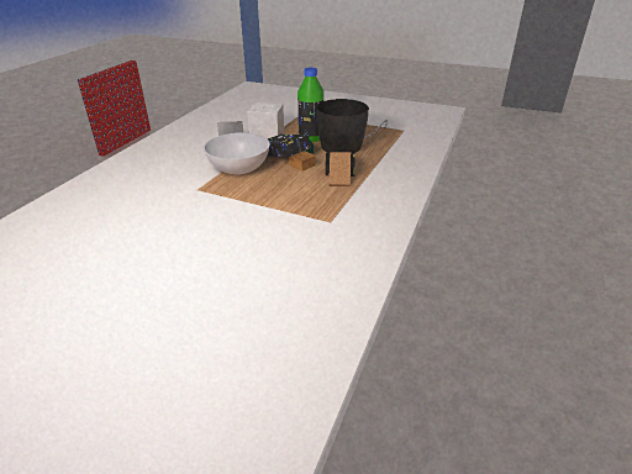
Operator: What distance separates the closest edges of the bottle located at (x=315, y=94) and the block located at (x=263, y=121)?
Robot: 2 inches
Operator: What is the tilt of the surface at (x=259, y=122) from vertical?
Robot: 0°
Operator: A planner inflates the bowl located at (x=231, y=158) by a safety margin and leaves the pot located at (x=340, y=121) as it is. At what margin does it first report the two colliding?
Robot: 5 inches
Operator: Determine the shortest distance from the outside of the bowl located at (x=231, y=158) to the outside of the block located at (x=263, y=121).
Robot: 4 inches
